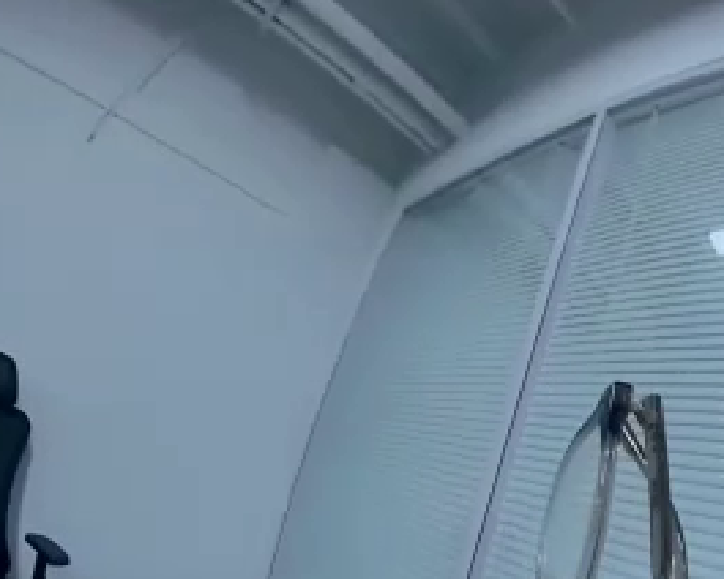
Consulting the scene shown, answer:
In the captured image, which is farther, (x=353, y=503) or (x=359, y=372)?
(x=359, y=372)

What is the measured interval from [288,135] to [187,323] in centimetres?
104.0

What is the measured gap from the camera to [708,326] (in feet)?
1.713

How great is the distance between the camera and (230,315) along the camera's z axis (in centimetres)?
196.1

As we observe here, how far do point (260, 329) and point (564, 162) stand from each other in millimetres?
1420

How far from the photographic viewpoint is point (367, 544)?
101.2 centimetres

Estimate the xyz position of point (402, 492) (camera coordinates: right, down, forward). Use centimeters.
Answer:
(7.5, 50.6, 98.3)

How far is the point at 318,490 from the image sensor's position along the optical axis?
56.47 inches

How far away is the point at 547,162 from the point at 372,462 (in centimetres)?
107.9

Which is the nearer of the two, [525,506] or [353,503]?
[525,506]

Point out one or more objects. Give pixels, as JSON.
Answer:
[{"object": "glasses", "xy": [588, 503]}]

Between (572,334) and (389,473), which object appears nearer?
(572,334)

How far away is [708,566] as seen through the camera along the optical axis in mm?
318

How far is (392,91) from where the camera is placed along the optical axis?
6.732 ft

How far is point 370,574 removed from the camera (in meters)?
0.935

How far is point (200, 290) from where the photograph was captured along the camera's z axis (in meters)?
1.948

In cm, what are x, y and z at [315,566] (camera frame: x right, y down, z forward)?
(-21.7, 85.9, 120.8)

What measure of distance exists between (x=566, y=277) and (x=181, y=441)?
162.1cm
